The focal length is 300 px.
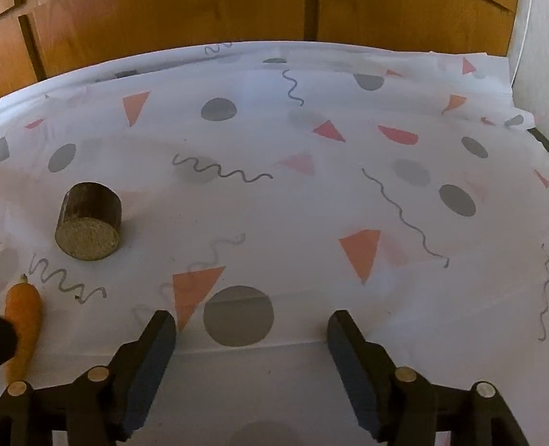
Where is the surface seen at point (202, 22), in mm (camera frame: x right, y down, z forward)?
(-85, -252, 302)

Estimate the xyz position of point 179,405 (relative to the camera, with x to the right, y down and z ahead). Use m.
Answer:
(-0.035, 0.069, 0.092)

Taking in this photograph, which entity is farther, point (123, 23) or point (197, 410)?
point (123, 23)

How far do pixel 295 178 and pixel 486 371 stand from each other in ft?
0.502

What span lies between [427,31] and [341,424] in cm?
47.8

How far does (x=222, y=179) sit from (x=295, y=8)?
283 mm

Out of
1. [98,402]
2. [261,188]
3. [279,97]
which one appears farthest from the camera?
[279,97]

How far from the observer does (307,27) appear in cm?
32.6

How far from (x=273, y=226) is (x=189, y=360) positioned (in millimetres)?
80

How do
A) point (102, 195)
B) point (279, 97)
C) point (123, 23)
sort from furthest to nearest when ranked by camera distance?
point (123, 23) > point (279, 97) > point (102, 195)

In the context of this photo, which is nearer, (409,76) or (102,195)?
(102,195)

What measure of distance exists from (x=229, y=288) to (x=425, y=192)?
14.1 centimetres

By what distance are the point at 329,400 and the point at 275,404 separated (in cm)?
2.1

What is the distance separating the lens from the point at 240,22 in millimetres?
311

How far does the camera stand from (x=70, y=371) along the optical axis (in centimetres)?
9.4

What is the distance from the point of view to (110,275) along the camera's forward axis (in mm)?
130

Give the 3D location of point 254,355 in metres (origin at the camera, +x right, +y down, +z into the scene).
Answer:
(-0.007, 0.052, 0.109)

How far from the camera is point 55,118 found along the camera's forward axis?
202mm

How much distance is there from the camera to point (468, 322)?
11.7cm

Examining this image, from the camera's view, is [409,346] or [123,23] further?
[123,23]

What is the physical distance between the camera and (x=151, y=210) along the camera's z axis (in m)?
0.161

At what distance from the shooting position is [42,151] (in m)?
0.202

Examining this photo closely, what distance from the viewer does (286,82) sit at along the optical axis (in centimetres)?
23.1
